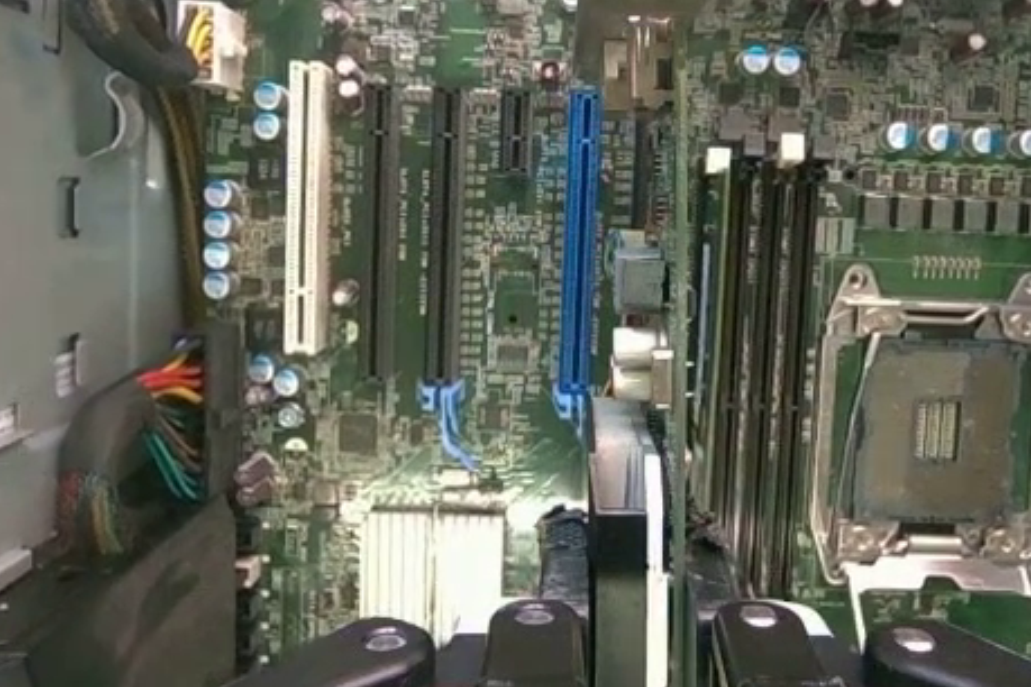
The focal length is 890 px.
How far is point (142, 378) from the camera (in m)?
0.229
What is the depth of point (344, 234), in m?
0.270
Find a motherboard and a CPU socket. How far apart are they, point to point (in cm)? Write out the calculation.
Motherboard: pixel (499, 306), depth ≈ 27.5 cm
CPU socket: pixel (935, 429), depth ≈ 28.0 cm
Gap across the image ≈ 14.3 cm
Depth gap = 28.0 - 27.5 = 0.5 cm
Total distance = √(gap across the image² + depth gap²) = √(14.3² + 0.5²) = 14.3 cm
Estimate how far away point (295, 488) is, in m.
0.277
